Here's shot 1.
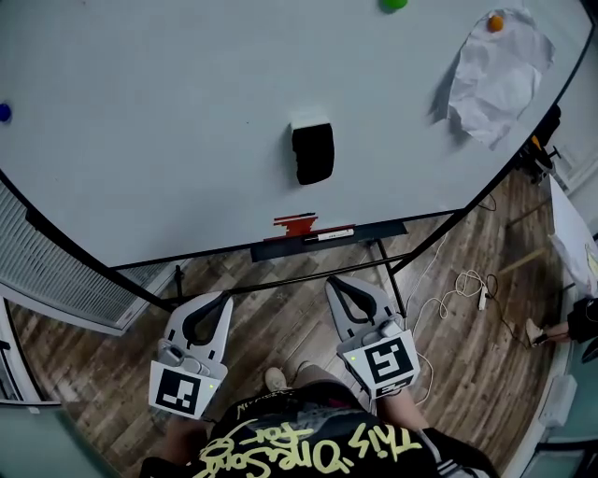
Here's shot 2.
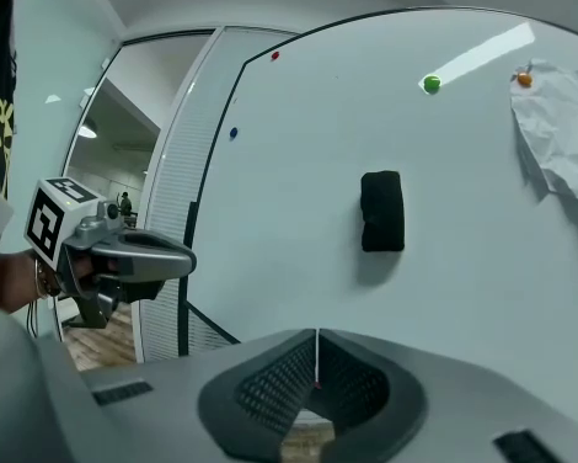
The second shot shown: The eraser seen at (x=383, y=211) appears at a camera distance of 0.21 m.
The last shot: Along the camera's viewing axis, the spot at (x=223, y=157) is 0.52 m out.
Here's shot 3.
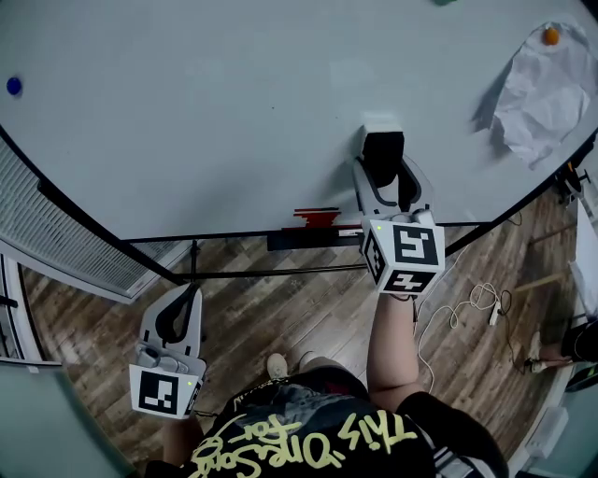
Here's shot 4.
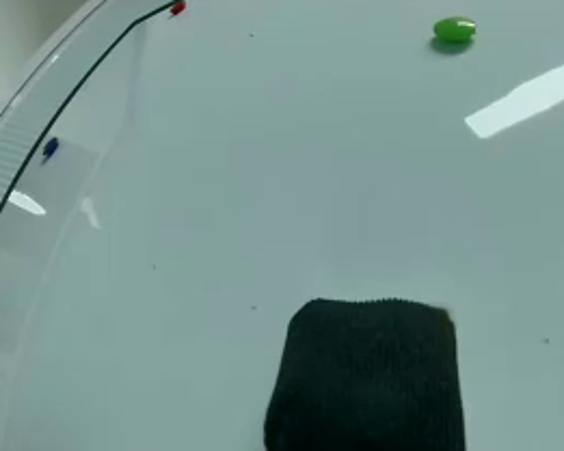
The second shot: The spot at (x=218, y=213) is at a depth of 0.49 m.
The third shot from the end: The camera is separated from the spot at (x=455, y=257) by 0.18 m.
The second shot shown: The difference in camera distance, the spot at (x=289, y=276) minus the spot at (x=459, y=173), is 0.14 m.
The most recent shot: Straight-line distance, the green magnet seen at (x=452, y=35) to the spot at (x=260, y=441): 0.26 m.
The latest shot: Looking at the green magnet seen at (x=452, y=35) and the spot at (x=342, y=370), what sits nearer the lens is the spot at (x=342, y=370).
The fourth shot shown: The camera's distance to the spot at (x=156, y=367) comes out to 0.16 m.
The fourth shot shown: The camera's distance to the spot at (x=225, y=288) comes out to 0.16 m.
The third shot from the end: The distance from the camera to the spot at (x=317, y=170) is 0.32 m.
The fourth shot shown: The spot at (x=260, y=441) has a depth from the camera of 0.11 m.
